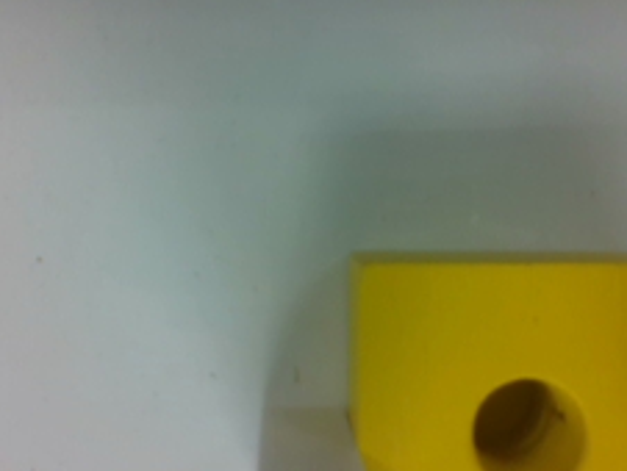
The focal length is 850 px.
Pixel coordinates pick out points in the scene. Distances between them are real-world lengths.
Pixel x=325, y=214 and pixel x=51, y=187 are 1.9 inches apart.
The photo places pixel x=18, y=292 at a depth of 5.7 inches.
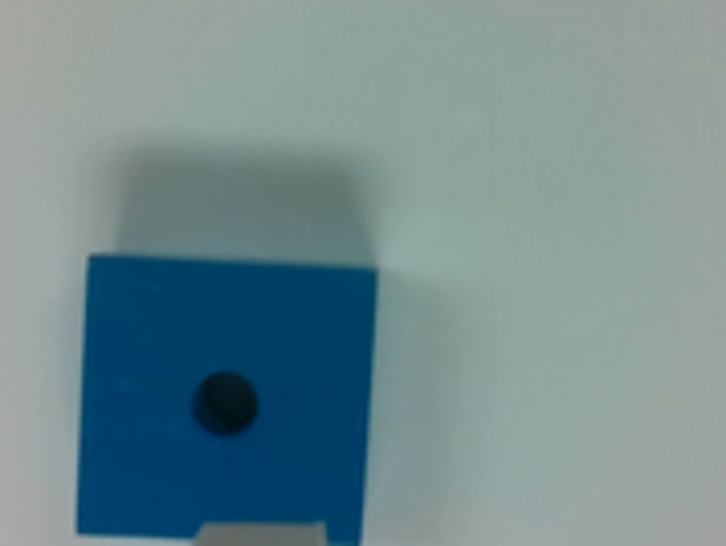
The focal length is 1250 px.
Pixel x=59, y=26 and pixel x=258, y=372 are 4.3 inches apart.
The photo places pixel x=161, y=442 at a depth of 11.9 inches.
